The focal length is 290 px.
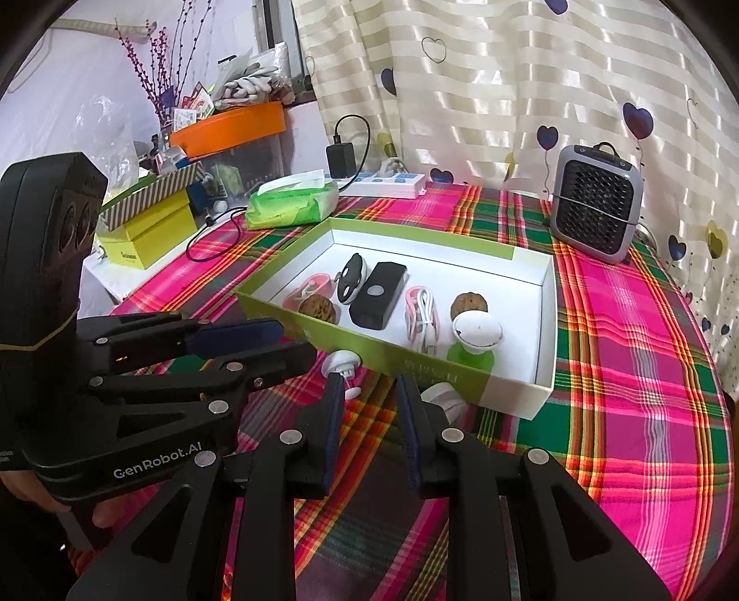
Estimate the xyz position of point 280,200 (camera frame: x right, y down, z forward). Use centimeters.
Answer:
(-13.7, -16.9, 40.1)

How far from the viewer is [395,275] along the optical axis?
236 mm

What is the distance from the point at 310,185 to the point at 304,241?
0.16 meters

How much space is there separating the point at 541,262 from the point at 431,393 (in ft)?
0.56

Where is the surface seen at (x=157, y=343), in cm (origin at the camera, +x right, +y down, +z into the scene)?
(-11.1, 1.8, 11.9)

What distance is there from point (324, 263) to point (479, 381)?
21.2 cm

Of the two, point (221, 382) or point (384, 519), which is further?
point (384, 519)

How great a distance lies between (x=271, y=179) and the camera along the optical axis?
596mm

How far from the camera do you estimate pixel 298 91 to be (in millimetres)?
510

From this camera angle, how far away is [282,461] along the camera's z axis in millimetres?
67

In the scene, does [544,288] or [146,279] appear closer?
[544,288]

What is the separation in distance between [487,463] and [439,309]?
17.3 centimetres

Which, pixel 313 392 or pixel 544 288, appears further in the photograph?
pixel 544 288

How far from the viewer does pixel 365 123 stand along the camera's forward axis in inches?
18.79

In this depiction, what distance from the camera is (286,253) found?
0.27 meters

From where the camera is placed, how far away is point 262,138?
0.50 meters

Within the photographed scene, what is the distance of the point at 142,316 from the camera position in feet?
0.43

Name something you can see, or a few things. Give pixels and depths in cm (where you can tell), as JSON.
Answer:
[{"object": "green box", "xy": [545, 324]}, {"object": "orange bin", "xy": [231, 127], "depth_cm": 42.0}, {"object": "black power bank", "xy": [377, 301], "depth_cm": 21.5}, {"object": "white-and-green knob", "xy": [476, 331], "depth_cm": 16.5}, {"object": "grey mini heater", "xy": [596, 204], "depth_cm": 23.6}, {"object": "green tissue pack", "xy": [291, 201], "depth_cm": 39.5}]
